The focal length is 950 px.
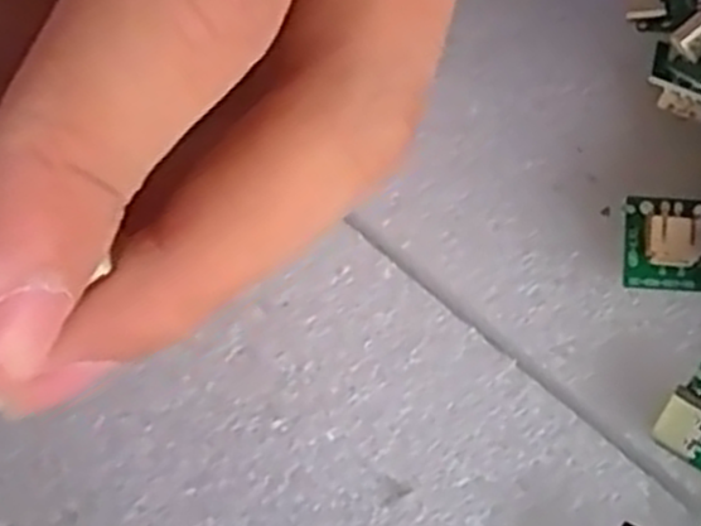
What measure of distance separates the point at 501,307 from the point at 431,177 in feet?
0.08

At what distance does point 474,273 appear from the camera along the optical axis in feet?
0.48

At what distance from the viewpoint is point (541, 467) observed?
0.13 m

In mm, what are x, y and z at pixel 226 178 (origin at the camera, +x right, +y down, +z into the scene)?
(-13, -9, 113)

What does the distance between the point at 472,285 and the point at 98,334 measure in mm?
56

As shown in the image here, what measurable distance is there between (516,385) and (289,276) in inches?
1.51

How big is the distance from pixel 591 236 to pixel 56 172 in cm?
8.0

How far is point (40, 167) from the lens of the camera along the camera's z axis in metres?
0.10

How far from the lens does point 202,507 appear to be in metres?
0.14

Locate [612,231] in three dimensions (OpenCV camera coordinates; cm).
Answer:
(4.1, -0.5, 14.5)

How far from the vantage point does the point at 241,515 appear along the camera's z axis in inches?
5.39

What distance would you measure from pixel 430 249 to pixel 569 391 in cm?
3.1

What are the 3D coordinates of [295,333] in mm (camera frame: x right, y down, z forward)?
(-8, 11, 145)

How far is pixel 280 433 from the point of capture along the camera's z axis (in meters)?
0.14

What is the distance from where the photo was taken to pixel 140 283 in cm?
11.2

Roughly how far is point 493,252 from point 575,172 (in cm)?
2.0

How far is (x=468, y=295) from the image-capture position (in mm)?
144

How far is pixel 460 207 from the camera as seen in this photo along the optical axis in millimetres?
150
